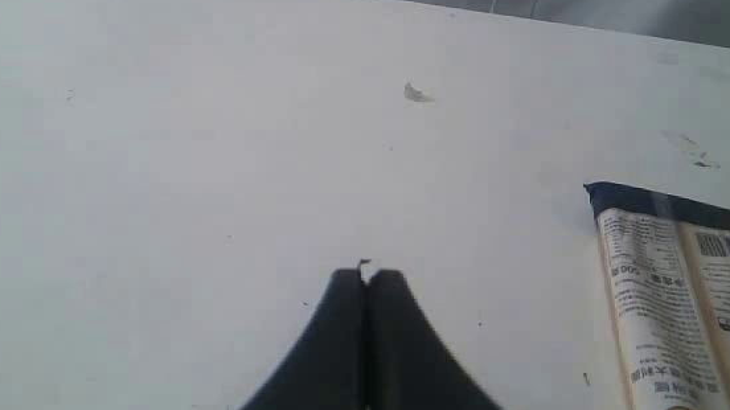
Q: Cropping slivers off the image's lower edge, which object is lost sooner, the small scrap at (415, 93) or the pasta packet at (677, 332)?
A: the pasta packet
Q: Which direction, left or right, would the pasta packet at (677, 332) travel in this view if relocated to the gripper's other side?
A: left
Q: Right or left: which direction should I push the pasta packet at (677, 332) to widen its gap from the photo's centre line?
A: right
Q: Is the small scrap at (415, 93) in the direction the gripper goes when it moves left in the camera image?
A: no
